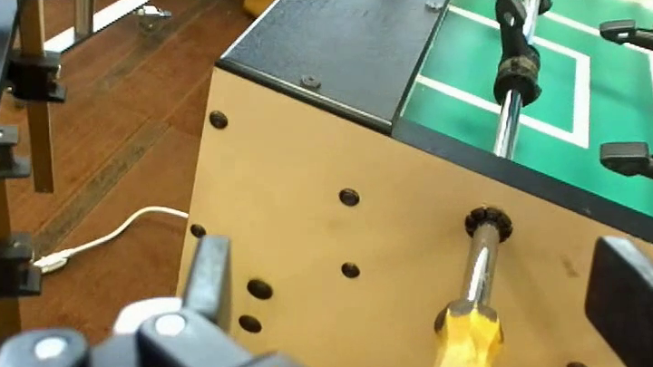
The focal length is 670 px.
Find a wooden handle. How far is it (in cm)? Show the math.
Location: (470, 334)
Edge pixels: (438, 350), (494, 360)
Size in pixels = √((494 − 438)² + (360 − 350)²) = 57 px
Physical size ≈ 2.8 cm
Depth = focal length × physical size ÷ size in pixels = 670 × 2.8 ÷ 57 = 32.9 cm
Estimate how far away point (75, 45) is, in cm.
186.4
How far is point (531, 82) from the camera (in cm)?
55.1
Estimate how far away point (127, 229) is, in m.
1.542
